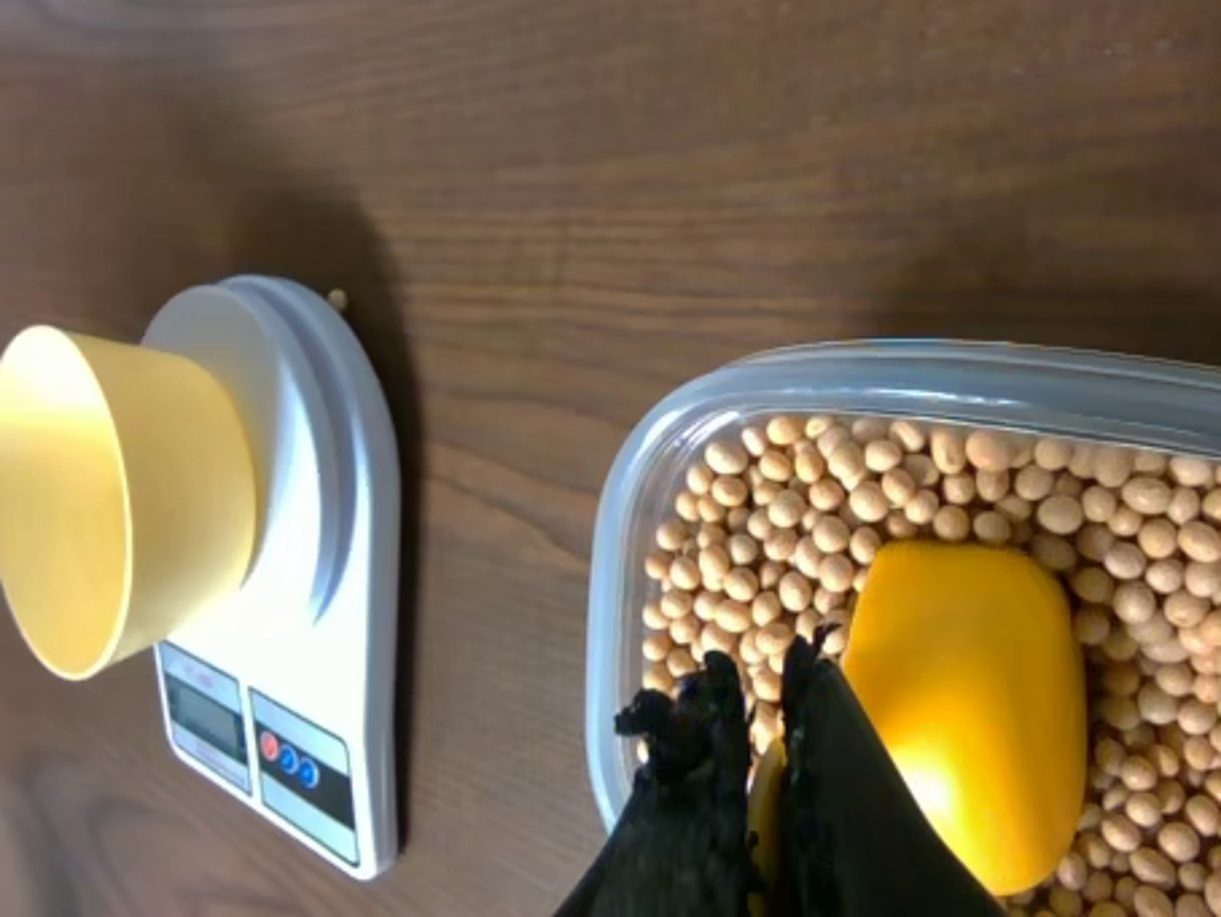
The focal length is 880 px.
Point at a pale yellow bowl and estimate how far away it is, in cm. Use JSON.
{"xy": [176, 509], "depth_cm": 27.2}
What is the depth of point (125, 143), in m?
0.422
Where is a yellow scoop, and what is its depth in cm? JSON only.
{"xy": [958, 657], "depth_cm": 14.4}
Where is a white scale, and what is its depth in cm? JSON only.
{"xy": [278, 662], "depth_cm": 33.2}
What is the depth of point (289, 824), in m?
0.350
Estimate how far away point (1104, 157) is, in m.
0.188
